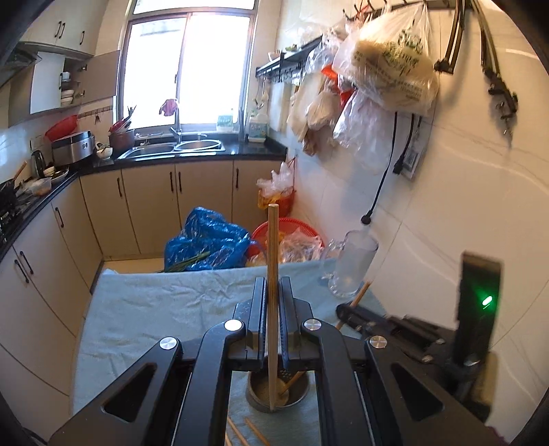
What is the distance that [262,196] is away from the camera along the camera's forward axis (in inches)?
47.06

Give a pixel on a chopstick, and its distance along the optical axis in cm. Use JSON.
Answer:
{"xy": [272, 274], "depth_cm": 10.9}

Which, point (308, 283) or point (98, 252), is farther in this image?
point (98, 252)

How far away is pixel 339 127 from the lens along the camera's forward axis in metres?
0.552

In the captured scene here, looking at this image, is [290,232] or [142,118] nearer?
[290,232]

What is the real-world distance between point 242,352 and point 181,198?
135.8 centimetres

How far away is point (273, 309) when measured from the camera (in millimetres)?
116

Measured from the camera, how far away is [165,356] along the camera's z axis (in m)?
0.057

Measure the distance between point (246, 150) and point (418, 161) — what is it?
3.720ft

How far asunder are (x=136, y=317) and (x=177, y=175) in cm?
103.0

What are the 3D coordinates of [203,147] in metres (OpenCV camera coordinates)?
(-0.489, -0.576, 1.357)

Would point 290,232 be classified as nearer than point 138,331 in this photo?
No

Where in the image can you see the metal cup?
(278,394)

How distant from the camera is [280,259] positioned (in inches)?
34.12

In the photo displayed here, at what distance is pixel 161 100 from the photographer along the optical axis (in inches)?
53.89

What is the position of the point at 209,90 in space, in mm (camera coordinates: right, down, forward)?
(-543, -1178, 1455)

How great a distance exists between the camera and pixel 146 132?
1457mm

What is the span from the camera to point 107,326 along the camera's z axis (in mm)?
306

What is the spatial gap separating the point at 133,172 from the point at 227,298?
1109mm
